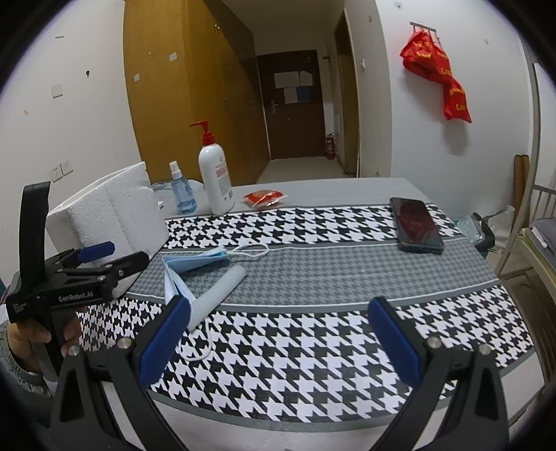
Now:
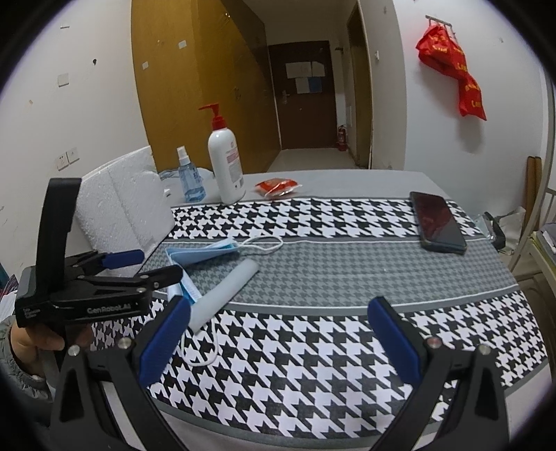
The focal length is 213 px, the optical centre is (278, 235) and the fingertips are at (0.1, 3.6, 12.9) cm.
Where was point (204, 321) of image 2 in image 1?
[198, 321]
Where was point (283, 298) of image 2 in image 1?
[269, 298]
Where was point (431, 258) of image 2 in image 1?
[408, 259]
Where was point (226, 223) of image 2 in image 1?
[217, 233]
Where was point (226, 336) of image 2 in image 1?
[218, 333]
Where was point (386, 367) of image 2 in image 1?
[364, 357]
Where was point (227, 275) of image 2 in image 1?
[218, 280]
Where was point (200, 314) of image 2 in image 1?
[195, 314]
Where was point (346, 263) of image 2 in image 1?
[327, 266]
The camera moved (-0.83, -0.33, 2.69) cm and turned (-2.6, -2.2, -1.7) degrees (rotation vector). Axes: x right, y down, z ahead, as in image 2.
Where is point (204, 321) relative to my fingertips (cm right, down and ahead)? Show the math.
In image 1: (198, 321)
Lens distortion: too large to triangulate
Depth by eye ~ 19.4 cm
Right of the camera ~ -7.5 cm
Down from the camera ~ 8.6 cm
From the fingertips = (right, down, depth) - fingertips = (-7.5, 8.6, 19.4) - (0.1, 3.6, 12.9) = (-7.6, 5.0, 6.5) cm
Between the fingers? no
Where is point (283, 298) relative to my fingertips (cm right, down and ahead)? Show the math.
In image 1: (269, 298)
Lens distortion: too large to triangulate
Depth by eye ~ 21.7 cm
Right of the camera = (x - centre x) * depth / focal length = (283 - 278) * 21.7 / 213 = 0.5 cm
Down from the camera = (y - centre y) * depth / focal length = (298 - 235) * 21.7 / 213 = 6.4 cm
From the fingertips = (right, down, depth) - fingertips = (0.5, 6.4, 21.7) - (0.1, 3.6, 12.9) = (0.4, 2.8, 8.8) cm
Between the fingers? no
